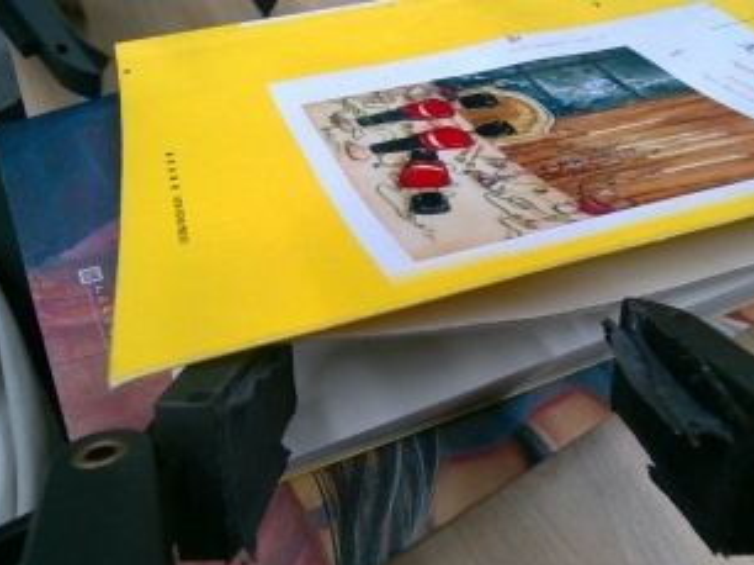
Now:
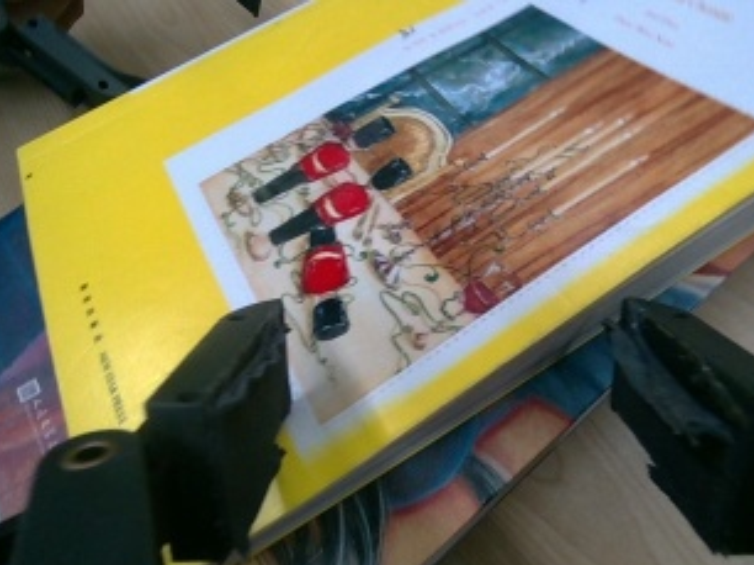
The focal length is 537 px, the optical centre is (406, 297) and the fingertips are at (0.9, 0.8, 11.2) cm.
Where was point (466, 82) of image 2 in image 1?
[567, 85]
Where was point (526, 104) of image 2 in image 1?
[623, 110]
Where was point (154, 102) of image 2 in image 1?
[262, 38]
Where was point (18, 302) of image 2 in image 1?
[85, 188]
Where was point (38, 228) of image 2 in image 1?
[130, 108]
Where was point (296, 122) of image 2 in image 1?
[404, 81]
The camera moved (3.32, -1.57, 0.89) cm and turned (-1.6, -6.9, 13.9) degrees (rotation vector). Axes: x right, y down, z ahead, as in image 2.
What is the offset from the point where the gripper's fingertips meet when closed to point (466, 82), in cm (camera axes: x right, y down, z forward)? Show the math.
In image 1: (567, 85)
Lens distortion: small
With the camera's turn undone = (567, 85) rotated by (1.6, 6.9, -13.9) degrees = (581, 17)
Shift in x = 581 - 466 = 115 px
Pixels from centre = 581 - 406 = 175 px
Depth = (focal length * move right - pixels from centre * move ahead) / shift = (537 * 3.32 - 175 * 0.89) / 115 = (1782.84 - 155.75) / 115 = 1627.09 / 115 = 14.1 cm
Right of the camera = (x - centre x) * depth / focal length = (466 - 406) * 14.1 / 537 = 1.6 cm
Down from the camera = (y - centre y) * depth / focal length = (82 - 297) * 14.1 / 537 = -5.6 cm
Offset = (right, down, depth) - fingertips = (1.6, -5.6, 14.1) - (0.9, 0.8, 11.2) = (0.7, -6.4, 2.9) cm
Is that point where the fingertips would close? no
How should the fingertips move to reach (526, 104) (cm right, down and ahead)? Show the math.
In image 1: (623, 110)
Lens distortion: small
With the camera's turn undone = (623, 110) rotated by (1.6, 6.9, -13.9) degrees = (647, 25)
Shift in x = 647 - 526 = 121 px
Pixels from centre = 647 - 406 = 241 px
Depth = (focal length * move right - pixels from centre * move ahead) / shift = (537 * 3.32 - 241 * 0.89) / 121 = (1782.84 - 214.49) / 121 = 1568.35 / 121 = 13.0 cm
Right of the camera = (x - centre x) * depth / focal length = (526 - 406) * 13.0 / 537 = 2.9 cm
Down from the camera = (y - centre y) * depth / focal length = (104 - 297) * 13.0 / 537 = -4.7 cm
Offset = (right, down, depth) - fingertips = (2.9, -4.7, 13.0) - (0.9, 0.8, 11.2) = (2.0, -5.5, 1.8) cm
Is that point where the fingertips would close? no
